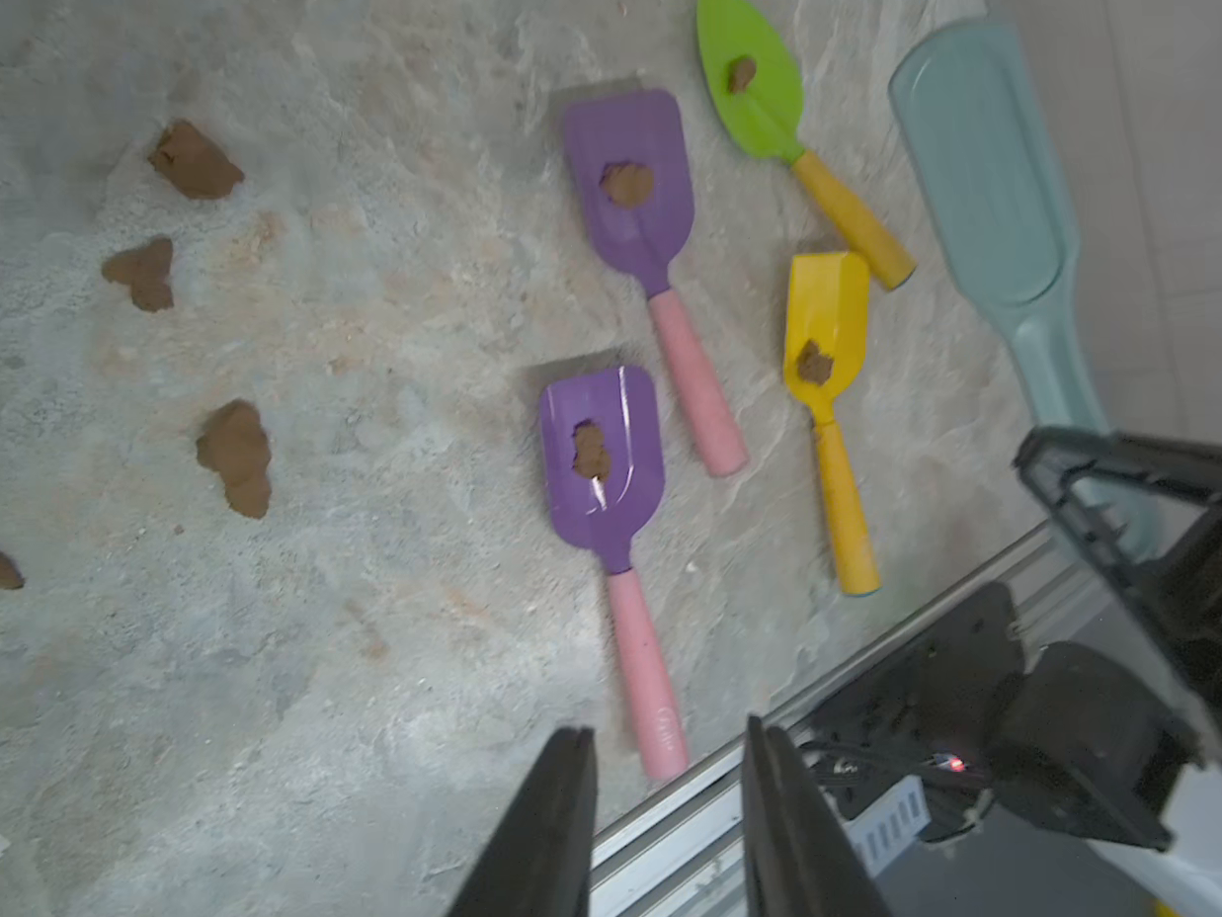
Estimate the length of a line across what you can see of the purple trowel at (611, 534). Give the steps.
Real span ≈ 18.0 cm
Endpoints: (593, 374), (635, 734)
Span in pixels = √((635 − 593)² + (734 − 374)²) = 362 px
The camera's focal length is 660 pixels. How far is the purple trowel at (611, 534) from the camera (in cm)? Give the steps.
Distance from the camera = focal length × real span / span in pixels = 660 × 18.0 / 362 = 32.8 cm
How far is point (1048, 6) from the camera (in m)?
0.565
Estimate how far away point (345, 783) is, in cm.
29.6
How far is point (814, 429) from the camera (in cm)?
43.3
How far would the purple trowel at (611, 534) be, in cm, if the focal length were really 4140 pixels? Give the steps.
Distance from the camera = focal length × real span / span in pixels = 4140 × 18.0 / 362 = 205.9 cm
